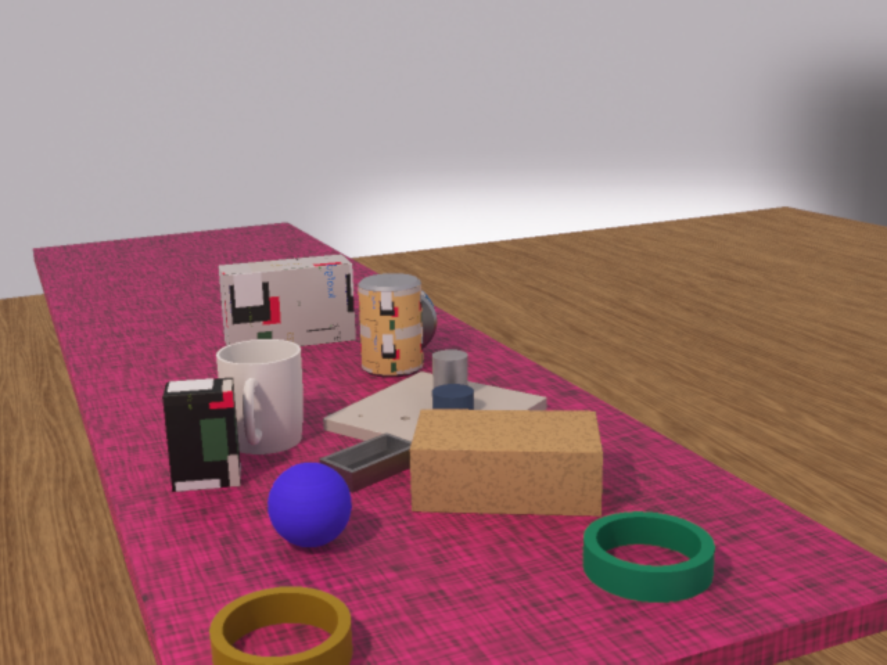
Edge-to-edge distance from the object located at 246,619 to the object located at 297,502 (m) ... 0.076 m
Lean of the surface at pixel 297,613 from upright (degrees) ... 0°
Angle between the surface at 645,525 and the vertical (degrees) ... 0°
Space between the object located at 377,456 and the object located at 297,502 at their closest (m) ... 0.063 m
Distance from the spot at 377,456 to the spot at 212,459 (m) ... 0.157 m
